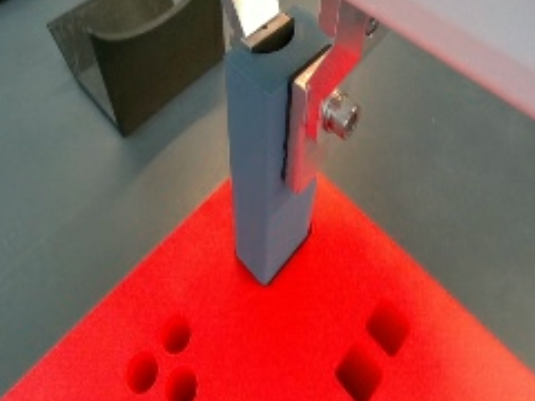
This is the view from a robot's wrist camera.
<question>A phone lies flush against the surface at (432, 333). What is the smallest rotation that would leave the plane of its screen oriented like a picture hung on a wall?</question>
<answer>90 deg</answer>
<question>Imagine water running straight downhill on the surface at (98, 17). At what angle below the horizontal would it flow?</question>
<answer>47 deg</answer>
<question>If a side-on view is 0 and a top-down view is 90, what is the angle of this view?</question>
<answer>52 deg</answer>
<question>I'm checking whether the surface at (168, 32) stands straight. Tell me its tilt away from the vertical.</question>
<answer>1 deg</answer>
